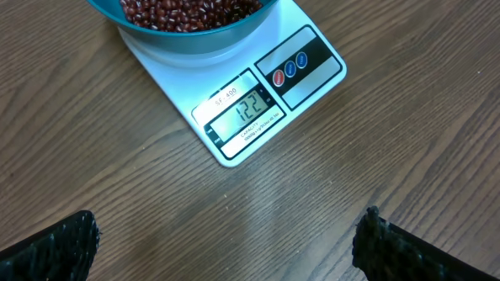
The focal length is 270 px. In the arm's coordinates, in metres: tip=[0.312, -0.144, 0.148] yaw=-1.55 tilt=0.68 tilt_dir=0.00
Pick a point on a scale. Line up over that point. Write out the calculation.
Scale: at (182, 73)
Spot straight below the gripper: (228, 205)
Offset right in the picture ≈ -0.043 m
Offset up in the picture ≈ 0.115 m
Picture right, in the arm's axes = (cos(yaw), sin(yaw)) = (cos(-1.55), sin(-1.55)) = (0.021, -1.000)
Picture up, in the arm's axes = (-sin(yaw), cos(yaw)) = (1.000, 0.021)
Move = offset right · picture right + offset up · picture up = -0.043 · (0.021, -1.000) + 0.115 · (1.000, 0.021) = (0.114, 0.045) m
New position = tip + move = (0.312, -0.144) + (0.114, 0.045) = (0.426, -0.099) m
Distance to move = √(0.114² + 0.045²) = 0.123 m
Lined up before moving (within 0.02 m)? 0.123 ≥ 0.02, so no
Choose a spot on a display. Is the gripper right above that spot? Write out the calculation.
Display: at (243, 116)
Spot straight below the gripper: (228, 205)
Offset right in the picture ≈ 0.013 m
Offset up in the picture ≈ 0.078 m
Picture right, in the arm's axes = (cos(yaw), sin(yaw)) = (cos(-1.55), sin(-1.55)) = (0.021, -1.000)
Picture up, in the arm's axes = (-sin(yaw), cos(yaw)) = (1.000, 0.021)
Move = offset right · picture right + offset up · picture up = 0.013 · (0.021, -1.000) + 0.078 · (1.000, 0.021) = (0.078, -0.011) m
New position = tip + move = (0.312, -0.144) + (0.078, -0.011) = (0.390, -0.155) m
Distance to move = √(0.078² + (-0.011)²) = 0.079 m
Lined up (within 0.02 m)? 0.079 ≥ 0.02, so no
